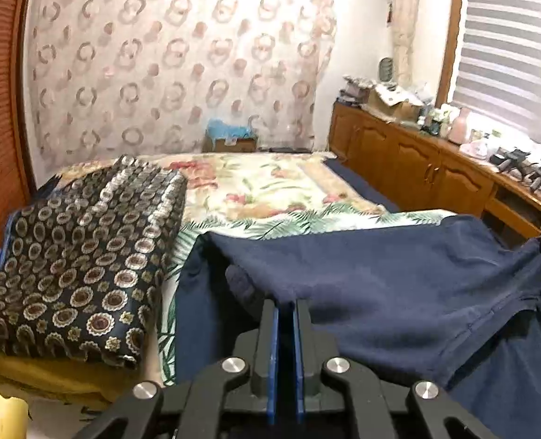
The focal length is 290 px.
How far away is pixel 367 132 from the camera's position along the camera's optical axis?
1.881 meters

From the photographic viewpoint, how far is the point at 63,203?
0.748 ft

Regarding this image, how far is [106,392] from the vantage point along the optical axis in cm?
12.1

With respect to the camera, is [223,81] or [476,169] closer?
[476,169]

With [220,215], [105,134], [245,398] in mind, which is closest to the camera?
[245,398]

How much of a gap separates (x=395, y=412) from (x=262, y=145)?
2173 mm

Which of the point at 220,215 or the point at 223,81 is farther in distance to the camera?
the point at 223,81

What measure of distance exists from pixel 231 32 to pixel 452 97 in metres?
1.594

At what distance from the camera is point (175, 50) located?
1.606 m

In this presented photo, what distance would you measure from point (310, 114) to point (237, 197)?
54.18 inches

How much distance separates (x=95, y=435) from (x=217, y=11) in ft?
6.960

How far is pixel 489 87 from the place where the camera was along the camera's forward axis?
1301 millimetres

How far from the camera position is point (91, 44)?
134.2 centimetres

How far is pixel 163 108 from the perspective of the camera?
5.841 feet

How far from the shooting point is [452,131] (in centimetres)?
143.5

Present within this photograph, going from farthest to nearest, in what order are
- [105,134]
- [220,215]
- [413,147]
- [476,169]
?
[105,134] > [413,147] > [476,169] > [220,215]

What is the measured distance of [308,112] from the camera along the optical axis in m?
2.129

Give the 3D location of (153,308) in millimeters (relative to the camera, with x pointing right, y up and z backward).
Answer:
(-76, -57, -169)

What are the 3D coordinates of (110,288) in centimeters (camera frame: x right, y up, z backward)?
(-9.7, -4.0, -15.1)

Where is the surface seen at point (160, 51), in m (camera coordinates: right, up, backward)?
(-0.738, 1.117, -1.569)

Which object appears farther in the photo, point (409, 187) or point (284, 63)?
point (284, 63)

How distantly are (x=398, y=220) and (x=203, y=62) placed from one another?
1800mm

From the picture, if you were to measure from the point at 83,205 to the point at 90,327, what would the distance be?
157 millimetres
